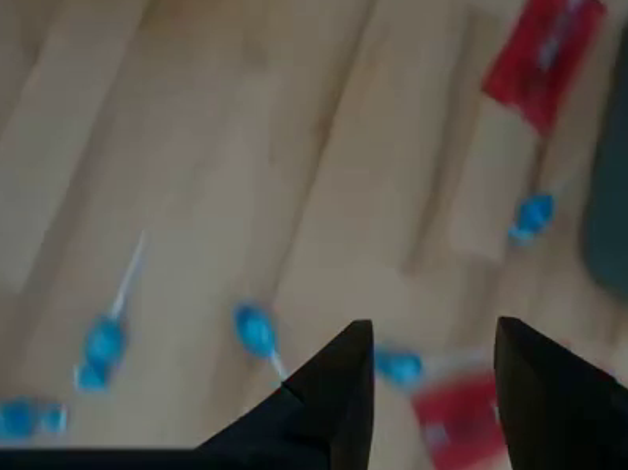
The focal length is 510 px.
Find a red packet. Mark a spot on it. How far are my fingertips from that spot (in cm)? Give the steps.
Where the fingertips would meet: pixel (422, 338), depth ≈ 10.9 cm
Red packet: pixel (535, 67), depth ≈ 36.6 cm
Ahead = object depth - fingertip depth = 36.6 - 10.9 = 25.7 cm
Right of the fingertips ≈ 10.7 cm
Down from the fingertips ≈ -15.1 cm
Total distance = √(ahead² + right² + down²) = √(25.7² + 10.7² + (-15.1)²) = 31.7 cm
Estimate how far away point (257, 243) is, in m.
0.32
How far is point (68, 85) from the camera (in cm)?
31.5
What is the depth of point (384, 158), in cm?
34.2
